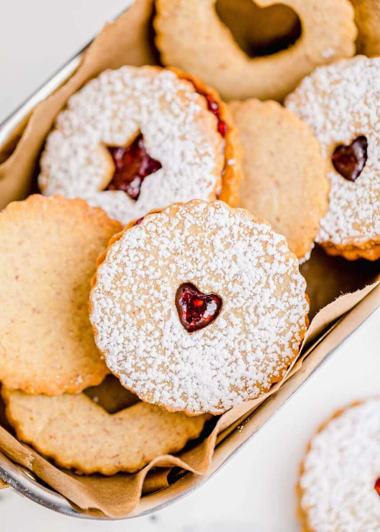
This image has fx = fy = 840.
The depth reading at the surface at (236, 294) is 0.244 metres.
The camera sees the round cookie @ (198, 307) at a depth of 0.244 metres.
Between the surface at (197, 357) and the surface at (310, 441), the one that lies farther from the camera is the surface at (310, 441).
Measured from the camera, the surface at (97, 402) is 0.271 metres away.
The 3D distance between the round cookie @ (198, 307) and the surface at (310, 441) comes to 0.077 metres.
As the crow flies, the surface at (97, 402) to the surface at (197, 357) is 0.045 metres.
